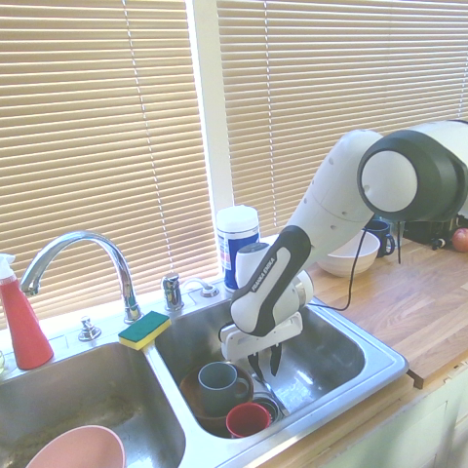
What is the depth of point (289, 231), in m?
0.606
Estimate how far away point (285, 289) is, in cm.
64.6
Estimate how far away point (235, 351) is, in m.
0.853
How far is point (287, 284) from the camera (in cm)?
63.5
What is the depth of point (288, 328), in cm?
90.5
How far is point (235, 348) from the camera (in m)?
0.850
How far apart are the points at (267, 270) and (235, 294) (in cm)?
10.9
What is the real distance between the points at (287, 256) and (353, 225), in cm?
11.4
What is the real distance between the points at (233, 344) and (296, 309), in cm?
18.8
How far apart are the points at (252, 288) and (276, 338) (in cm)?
27.2
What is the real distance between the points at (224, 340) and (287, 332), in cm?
15.5
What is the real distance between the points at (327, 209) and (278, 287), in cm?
15.6
